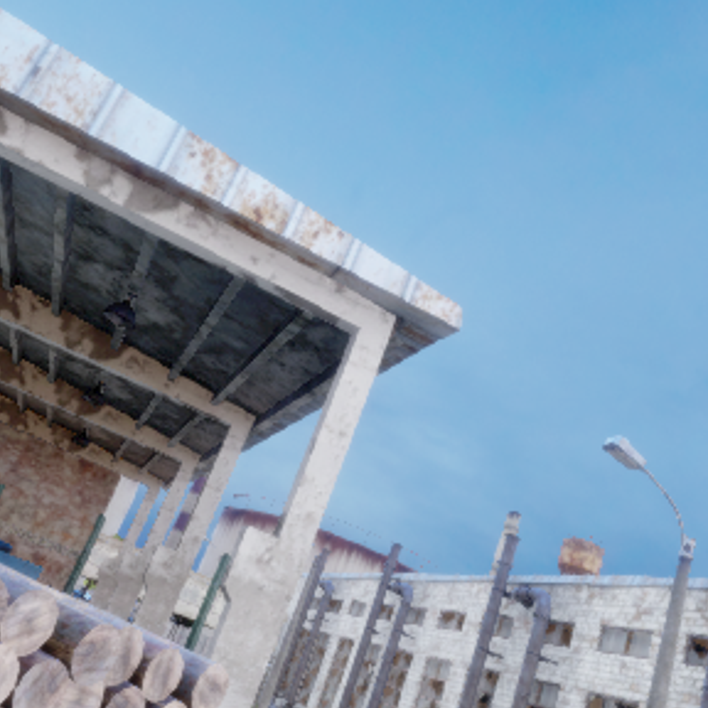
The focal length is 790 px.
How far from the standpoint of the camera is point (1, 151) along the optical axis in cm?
872

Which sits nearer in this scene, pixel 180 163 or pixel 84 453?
pixel 180 163

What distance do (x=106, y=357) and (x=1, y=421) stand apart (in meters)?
13.3

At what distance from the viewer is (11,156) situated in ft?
28.7

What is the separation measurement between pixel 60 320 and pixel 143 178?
23.3 feet

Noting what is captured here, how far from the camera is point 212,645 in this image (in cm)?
818

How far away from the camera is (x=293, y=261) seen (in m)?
9.52

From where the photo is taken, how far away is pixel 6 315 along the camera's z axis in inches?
583

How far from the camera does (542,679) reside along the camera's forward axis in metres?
32.9

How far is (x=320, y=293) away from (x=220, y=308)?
2.39 m

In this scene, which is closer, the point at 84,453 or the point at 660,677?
the point at 660,677

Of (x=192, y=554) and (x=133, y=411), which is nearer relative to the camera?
(x=192, y=554)

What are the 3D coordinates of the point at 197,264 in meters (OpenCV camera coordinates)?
(-2.24, -1.26, 11.09)

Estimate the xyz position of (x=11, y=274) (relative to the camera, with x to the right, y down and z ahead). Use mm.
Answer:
(-6304, -1453, 14153)

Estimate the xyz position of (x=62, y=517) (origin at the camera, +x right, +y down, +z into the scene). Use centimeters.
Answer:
(-1023, 571, 2691)

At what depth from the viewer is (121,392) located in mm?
19342

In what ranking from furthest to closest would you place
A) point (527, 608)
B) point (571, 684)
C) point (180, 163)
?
1. point (527, 608)
2. point (571, 684)
3. point (180, 163)

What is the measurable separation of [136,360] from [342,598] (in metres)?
45.3

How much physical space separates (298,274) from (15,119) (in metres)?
3.61

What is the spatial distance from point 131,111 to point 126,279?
4.35 metres

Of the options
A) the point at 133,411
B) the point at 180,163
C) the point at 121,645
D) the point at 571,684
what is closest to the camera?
the point at 121,645

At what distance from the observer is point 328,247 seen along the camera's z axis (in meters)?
9.29

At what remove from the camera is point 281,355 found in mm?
12760
